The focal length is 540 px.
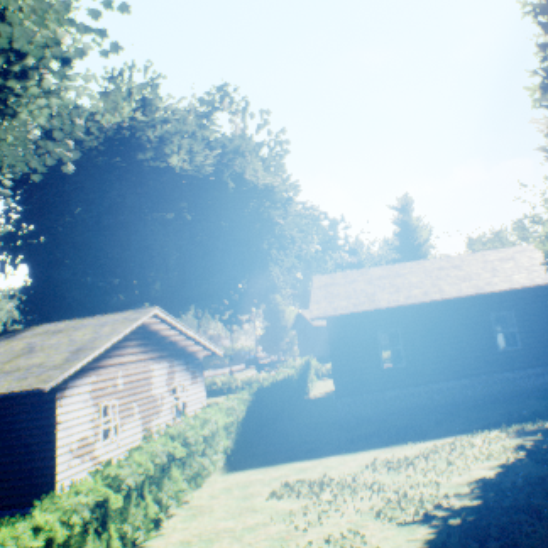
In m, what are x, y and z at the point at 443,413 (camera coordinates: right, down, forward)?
(7.02, 5.54, 22.31)

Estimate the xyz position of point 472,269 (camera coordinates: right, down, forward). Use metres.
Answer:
(9.57, -0.24, 25.01)

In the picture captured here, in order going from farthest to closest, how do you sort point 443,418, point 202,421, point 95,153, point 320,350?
point 320,350 > point 95,153 > point 443,418 > point 202,421

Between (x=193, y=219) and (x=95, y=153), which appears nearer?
(x=95, y=153)

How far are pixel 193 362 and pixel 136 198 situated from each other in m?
11.2

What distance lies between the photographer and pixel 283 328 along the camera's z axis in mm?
83063

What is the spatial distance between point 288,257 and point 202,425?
69.5 ft

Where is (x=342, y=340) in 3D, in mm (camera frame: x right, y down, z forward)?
(3080, 2713, 23726)

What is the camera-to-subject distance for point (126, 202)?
110 ft

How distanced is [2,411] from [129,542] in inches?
336

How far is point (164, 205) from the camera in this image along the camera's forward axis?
32284 millimetres

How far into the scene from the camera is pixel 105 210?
33404 millimetres

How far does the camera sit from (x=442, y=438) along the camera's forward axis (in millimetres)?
18120

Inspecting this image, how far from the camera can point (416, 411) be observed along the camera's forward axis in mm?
23101

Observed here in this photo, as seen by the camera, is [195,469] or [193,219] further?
[193,219]

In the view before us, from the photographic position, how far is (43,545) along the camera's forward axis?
9.84 m

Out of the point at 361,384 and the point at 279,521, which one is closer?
the point at 279,521

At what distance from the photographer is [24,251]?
44913 millimetres

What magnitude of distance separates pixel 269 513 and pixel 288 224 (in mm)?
27844

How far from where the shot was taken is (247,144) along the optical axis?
38429 millimetres

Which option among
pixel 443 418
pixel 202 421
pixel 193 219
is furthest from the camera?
pixel 193 219

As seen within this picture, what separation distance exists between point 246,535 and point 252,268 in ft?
112

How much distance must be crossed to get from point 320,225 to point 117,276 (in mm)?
15455
